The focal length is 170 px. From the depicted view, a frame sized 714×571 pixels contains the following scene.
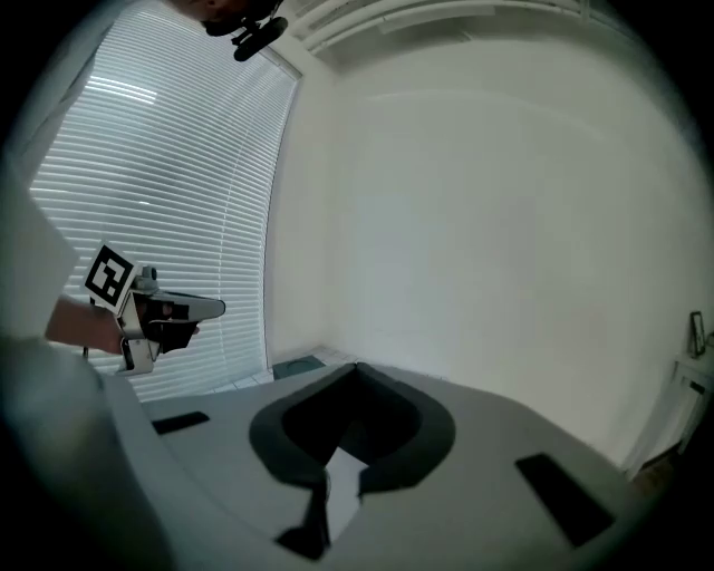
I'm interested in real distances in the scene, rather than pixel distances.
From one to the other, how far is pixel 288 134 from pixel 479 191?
840 millimetres

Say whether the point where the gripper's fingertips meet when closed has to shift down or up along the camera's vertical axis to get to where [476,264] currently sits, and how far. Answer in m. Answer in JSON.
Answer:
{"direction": "up", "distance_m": 0.116}

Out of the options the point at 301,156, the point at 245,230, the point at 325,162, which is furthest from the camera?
the point at 325,162

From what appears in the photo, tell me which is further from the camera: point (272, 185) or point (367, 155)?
point (367, 155)

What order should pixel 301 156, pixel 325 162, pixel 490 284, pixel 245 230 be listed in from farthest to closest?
1. pixel 325 162
2. pixel 301 156
3. pixel 245 230
4. pixel 490 284

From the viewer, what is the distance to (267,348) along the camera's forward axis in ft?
1.906

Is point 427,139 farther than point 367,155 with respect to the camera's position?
No

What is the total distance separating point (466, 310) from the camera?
49.4 centimetres

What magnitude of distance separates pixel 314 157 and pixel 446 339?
1.018m

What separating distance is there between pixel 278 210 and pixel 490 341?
0.907m

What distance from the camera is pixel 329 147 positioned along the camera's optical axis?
0.813 metres

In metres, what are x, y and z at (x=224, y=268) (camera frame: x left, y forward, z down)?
(0.438, 0.472, -0.053)

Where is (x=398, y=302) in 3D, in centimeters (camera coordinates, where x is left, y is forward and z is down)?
(-15.4, 61.9, 7.0)

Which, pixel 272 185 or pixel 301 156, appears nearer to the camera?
pixel 272 185

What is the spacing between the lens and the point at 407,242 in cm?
60.2

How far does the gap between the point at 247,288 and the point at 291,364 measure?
1.011 ft

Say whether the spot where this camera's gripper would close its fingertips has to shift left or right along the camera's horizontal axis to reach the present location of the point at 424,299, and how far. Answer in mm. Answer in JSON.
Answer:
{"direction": "right", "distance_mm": 242}

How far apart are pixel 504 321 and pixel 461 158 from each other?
0.594 m

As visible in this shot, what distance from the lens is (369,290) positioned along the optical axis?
2.238 feet

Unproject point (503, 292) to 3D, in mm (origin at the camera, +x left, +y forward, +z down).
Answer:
(-460, 434, 27)

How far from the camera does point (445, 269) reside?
1.748 feet

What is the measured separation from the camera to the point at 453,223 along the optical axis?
1.693 ft

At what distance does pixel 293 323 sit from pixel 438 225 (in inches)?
27.13

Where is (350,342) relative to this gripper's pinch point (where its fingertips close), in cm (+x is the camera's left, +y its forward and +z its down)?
(2.3, 62.3, 21.0)

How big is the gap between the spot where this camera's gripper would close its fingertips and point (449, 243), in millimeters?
559

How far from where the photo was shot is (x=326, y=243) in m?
0.805

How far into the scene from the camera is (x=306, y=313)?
0.747 metres
